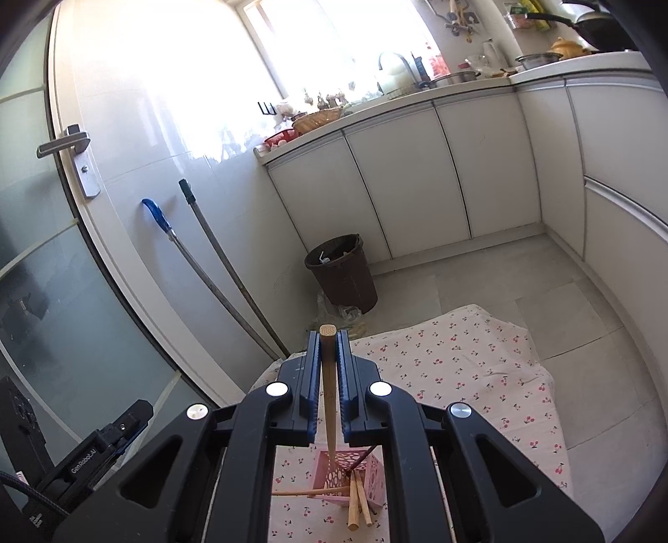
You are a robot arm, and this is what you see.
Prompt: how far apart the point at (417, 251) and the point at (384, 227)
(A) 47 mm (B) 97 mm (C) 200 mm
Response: C

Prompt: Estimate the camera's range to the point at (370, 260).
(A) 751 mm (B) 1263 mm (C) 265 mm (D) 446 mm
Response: B

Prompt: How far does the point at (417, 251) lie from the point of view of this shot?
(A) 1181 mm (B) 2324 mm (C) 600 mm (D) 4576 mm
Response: A

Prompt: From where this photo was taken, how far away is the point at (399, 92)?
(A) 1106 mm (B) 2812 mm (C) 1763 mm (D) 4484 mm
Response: A

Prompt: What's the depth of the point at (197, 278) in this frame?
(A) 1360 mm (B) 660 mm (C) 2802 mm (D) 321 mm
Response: B

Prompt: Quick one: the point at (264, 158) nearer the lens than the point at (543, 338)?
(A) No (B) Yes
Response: A

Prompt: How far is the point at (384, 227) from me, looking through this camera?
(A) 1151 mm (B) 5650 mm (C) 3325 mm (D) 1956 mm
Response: A

